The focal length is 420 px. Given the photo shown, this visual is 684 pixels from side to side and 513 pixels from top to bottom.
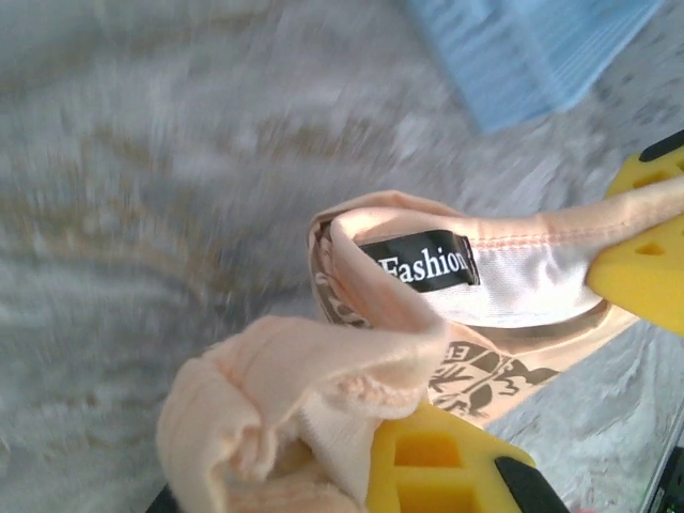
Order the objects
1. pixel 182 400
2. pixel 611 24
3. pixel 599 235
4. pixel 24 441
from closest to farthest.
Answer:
1. pixel 182 400
2. pixel 599 235
3. pixel 24 441
4. pixel 611 24

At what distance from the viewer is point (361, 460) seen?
0.062m

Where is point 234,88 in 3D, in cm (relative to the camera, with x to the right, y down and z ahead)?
(-7.0, -10.4, 25.8)

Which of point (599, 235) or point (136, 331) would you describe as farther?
point (136, 331)

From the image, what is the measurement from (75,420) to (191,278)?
0.084 meters

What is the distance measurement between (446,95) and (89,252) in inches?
12.05

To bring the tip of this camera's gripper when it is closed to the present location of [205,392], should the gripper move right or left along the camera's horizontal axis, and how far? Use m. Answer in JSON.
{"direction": "left", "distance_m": 0.020}

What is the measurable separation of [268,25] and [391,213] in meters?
0.225

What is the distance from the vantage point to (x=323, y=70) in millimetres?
298

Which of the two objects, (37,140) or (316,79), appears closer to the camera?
(37,140)

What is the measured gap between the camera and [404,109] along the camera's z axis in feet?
1.110

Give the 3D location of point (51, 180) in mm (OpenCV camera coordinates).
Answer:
(-141, -37, 198)

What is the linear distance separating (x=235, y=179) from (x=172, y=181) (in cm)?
3.6

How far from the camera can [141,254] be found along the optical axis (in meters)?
0.215

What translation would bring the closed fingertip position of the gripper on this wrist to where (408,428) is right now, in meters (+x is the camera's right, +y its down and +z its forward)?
(0.009, -0.006, -0.021)

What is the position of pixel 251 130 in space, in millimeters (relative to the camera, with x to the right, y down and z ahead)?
(-59, -78, 260)

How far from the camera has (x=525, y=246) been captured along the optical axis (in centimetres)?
12.4

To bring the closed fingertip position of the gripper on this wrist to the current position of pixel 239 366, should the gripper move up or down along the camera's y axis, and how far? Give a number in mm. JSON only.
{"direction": "up", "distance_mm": 20}

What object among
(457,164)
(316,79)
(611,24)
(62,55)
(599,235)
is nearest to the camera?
(599,235)

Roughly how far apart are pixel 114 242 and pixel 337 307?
0.156 m

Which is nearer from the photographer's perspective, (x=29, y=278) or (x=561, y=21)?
(x=29, y=278)

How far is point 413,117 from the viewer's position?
0.343 metres

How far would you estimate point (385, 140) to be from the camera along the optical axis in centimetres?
32.2

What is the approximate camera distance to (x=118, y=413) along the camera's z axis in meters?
0.200

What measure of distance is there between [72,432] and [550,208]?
0.442 metres

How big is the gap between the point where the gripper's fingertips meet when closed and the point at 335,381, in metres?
0.040

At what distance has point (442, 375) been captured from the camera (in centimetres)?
13.8
